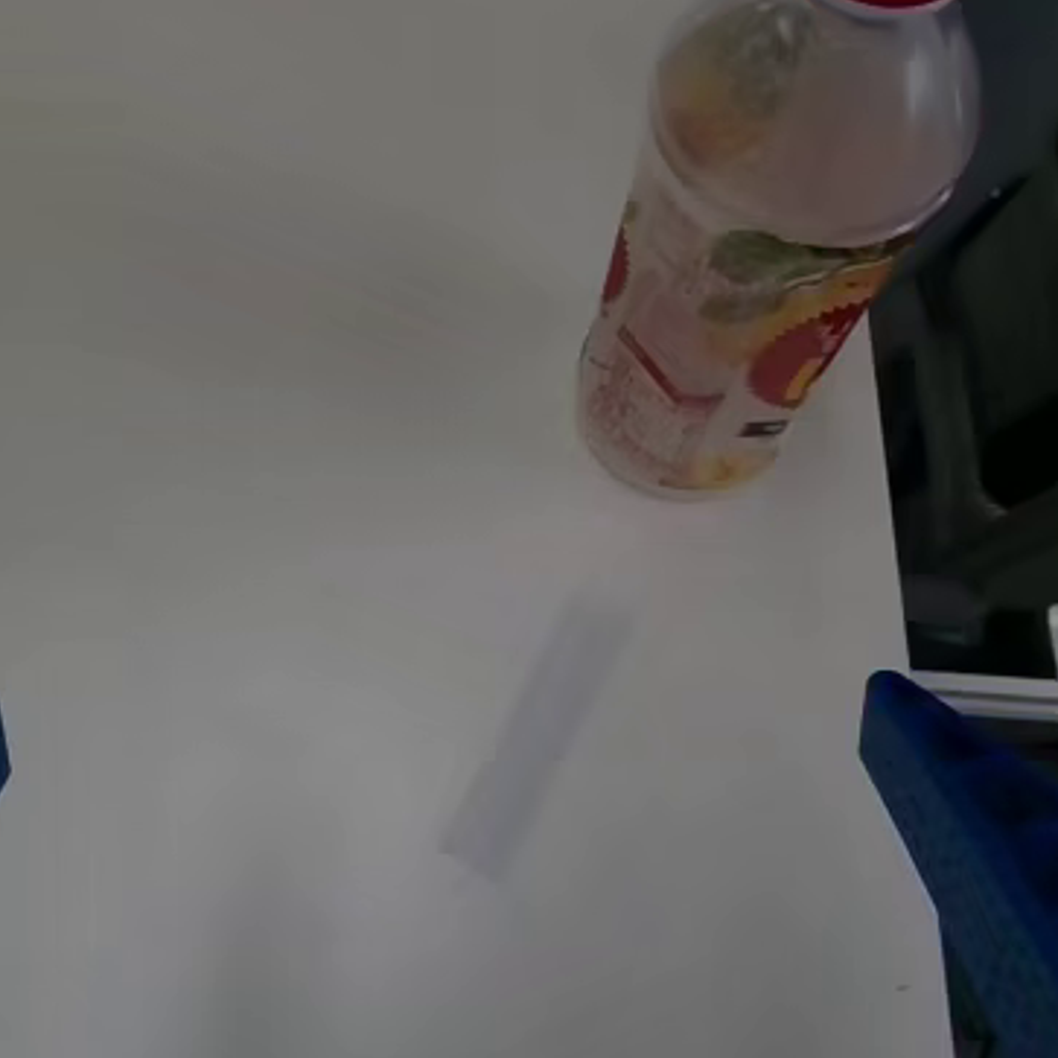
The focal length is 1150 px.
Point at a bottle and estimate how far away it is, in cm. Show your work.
Pixel: (770, 214)
Edges: (665, 48), (926, 225)
Apparent size = sqrt((926 - 665)^2 + (225 - 48)^2) = 315 px
Physical size: about 6.4 cm
Depth = focal length * physical size / apparent size = 1150 * 6.4 / 315 = 23.4 cm
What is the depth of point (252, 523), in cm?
35.1
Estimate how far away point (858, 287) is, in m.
0.25
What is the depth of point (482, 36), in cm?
44.0
